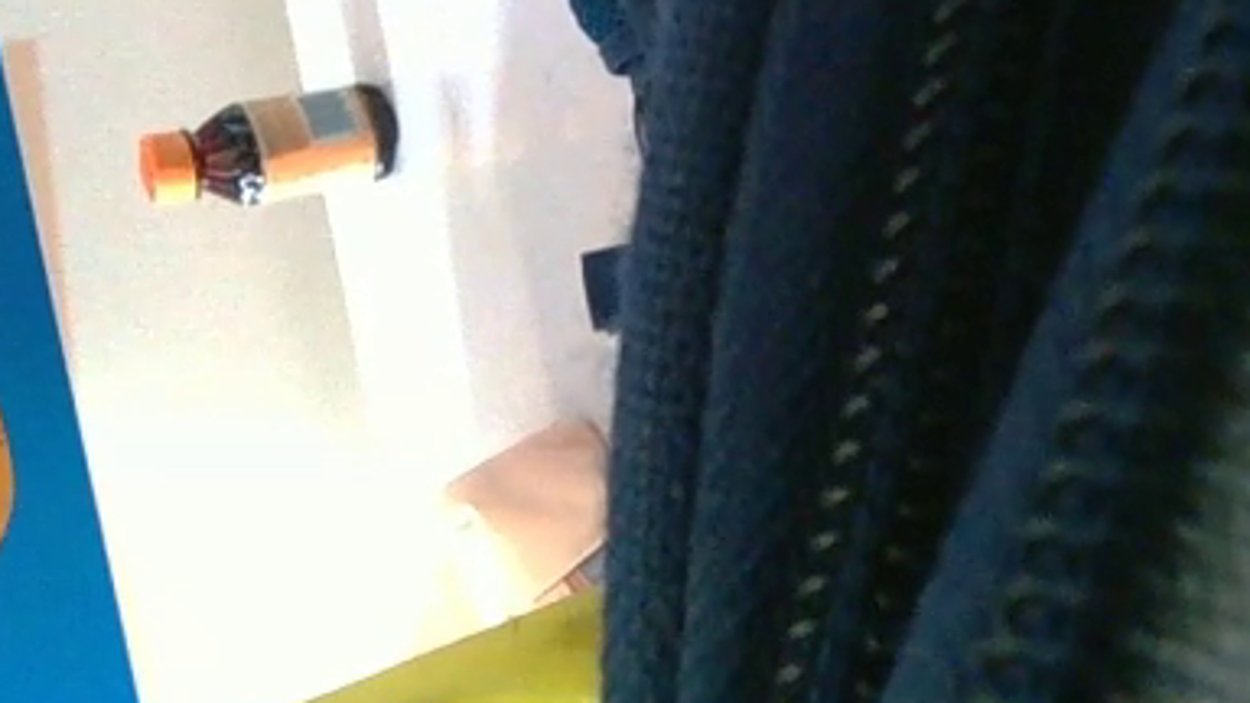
[request] Considering only width, is the bottle too wide to pass between fingers opened to 5.8 cm? (yes/no)
[reply] no
[request] To be centred horizontally in the shot, must the bottle move to the right or to the left?
[reply] right
